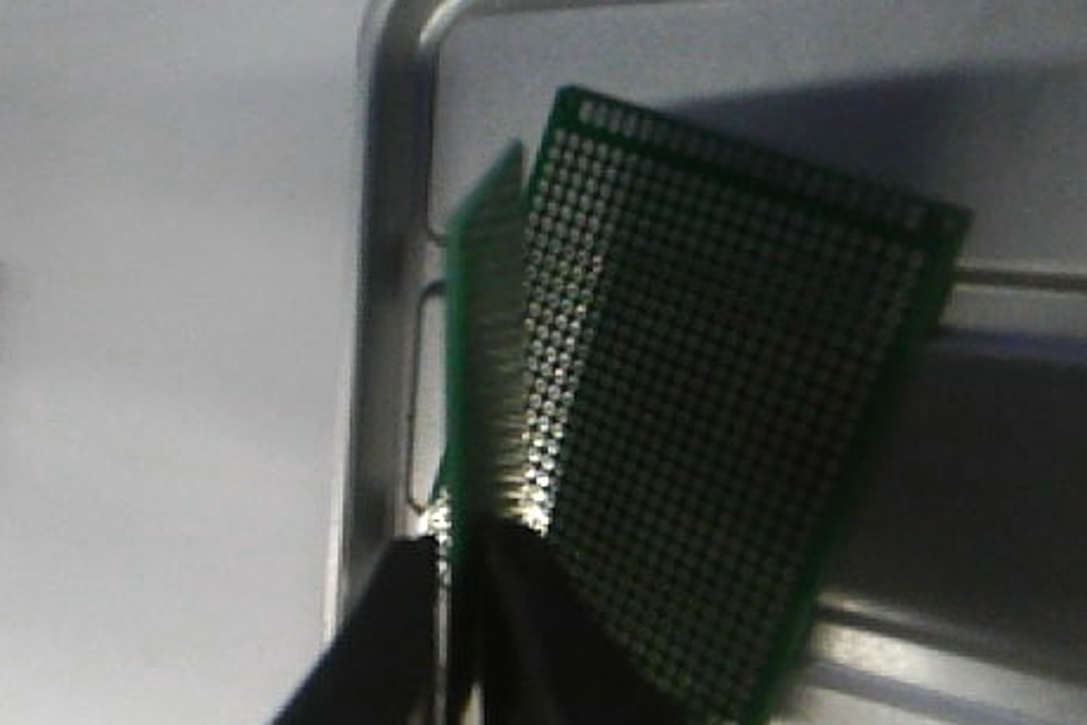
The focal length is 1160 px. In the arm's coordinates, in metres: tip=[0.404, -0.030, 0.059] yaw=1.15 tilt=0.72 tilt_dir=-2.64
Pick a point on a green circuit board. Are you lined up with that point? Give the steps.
Green circuit board: at (492, 402)
Where the gripper would land if lowered vertically: (683, 548)
Offset right in the image ~ -0.001 m
Offset up in the image ~ 0.022 m
Image right, in the arm's axes = (cos(yaw), sin(yaw)) = (cos(1.15), sin(1.15)) = (0.408, 0.913)
Image up, in the arm's axes = (-sin(yaw), cos(yaw)) = (-0.913, 0.408)
Move = offset right * image right + offset up * image up = -0.001 * (0.408, 0.913) + 0.022 * (-0.913, 0.408) = (-0.020, 0.008) m
New position = tip + move = (0.404, -0.030) + (-0.020, 0.008) = (0.384, -0.022) m
Distance to move = sqrt((-0.020)**2 + 0.008**2) = 0.022 m
Lined up (within 0.02 m)? 0.022 >= 0.02, so no
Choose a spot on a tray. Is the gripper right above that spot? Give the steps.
Tray: at (393, 234)
Where the gripper would land if lowered vertically: (683, 548)
Offset right in the image ~ -0.047 m
Offset up in the image ~ 0.046 m
Image right, in the arm's axes = (cos(yaw), sin(yaw)) = (cos(1.15), sin(1.15)) = (0.408, 0.913)
Image up, in the arm's axes = (-sin(yaw), cos(yaw)) = (-0.913, 0.408)
Move = offset right * image right + offset up * image up = -0.047 * (0.408, 0.913) + 0.046 * (-0.913, 0.408) = (-0.061, -0.024) m
New position = tip + move = (0.404, -0.030) + (-0.061, -0.024) = (0.343, -0.054) m
Distance to move = sqrt((-0.061)**2 + (-0.024)**2) = 0.066 m
Lined up (within 0.02 m)? 0.066 >= 0.02, so no
